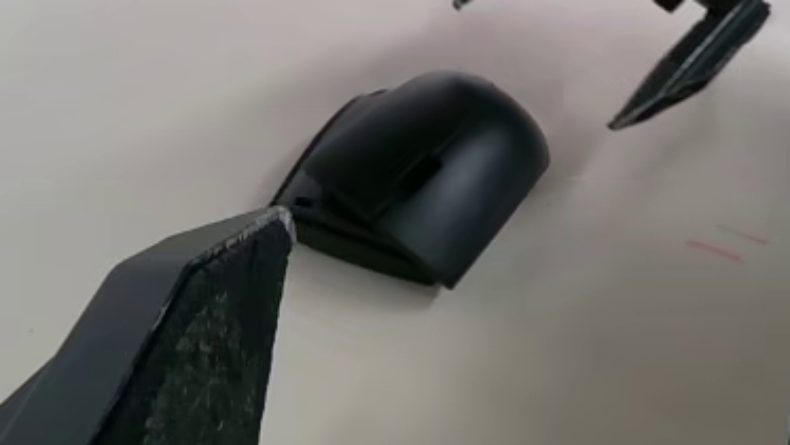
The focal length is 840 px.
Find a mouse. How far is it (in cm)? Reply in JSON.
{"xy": [418, 172], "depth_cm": 25.0}
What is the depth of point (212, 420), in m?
0.08
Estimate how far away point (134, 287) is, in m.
0.07
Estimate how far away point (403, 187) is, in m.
0.24
